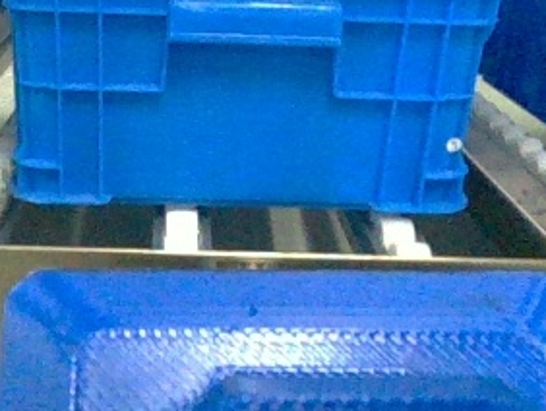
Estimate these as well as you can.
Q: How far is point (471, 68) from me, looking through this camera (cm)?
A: 50.7 centimeters.
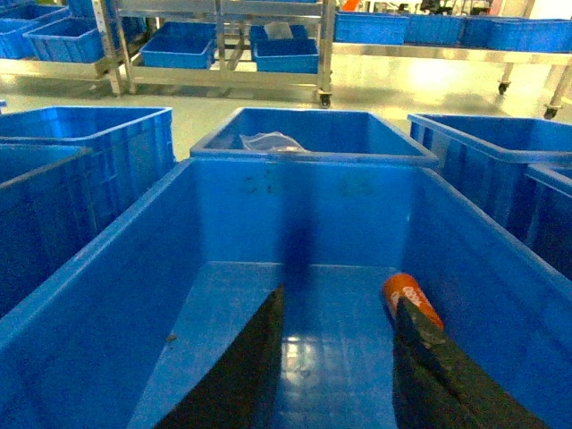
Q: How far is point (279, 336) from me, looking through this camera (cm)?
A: 9.2 centimeters.
